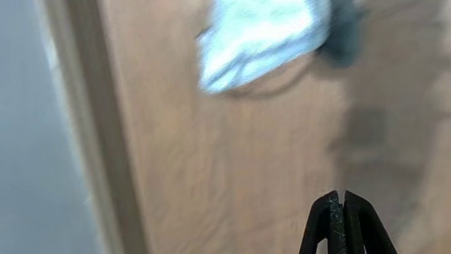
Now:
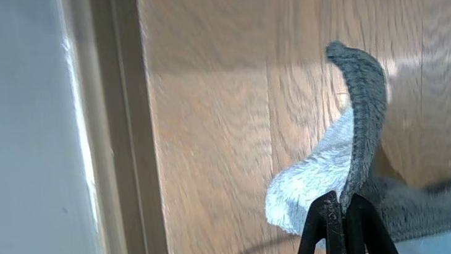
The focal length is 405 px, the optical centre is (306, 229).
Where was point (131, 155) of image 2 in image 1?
out of view
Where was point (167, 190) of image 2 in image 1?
out of view
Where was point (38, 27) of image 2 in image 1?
out of view
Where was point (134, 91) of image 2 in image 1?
out of view
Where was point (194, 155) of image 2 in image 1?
out of view
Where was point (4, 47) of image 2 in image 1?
out of view
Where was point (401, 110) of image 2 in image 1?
out of view
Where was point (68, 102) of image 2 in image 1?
out of view
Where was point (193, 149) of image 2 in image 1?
out of view
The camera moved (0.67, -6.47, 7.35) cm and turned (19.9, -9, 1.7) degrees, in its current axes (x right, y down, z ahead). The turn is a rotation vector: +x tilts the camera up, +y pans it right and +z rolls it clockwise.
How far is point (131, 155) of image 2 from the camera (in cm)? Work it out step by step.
Match in image 1: out of view, so can't triangulate
Estimated depth ≈ 34.9 cm
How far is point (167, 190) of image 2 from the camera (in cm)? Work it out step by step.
Match in image 1: out of view, so can't triangulate
Estimated depth ≈ 38.5 cm
